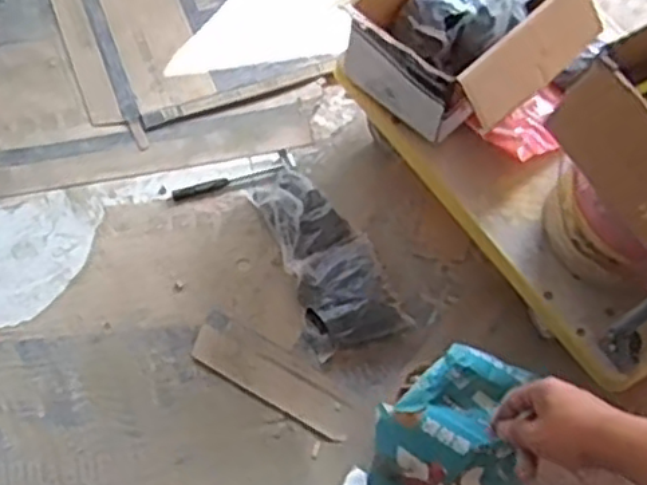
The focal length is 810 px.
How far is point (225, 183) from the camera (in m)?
1.713
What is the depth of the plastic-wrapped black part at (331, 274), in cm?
163.0
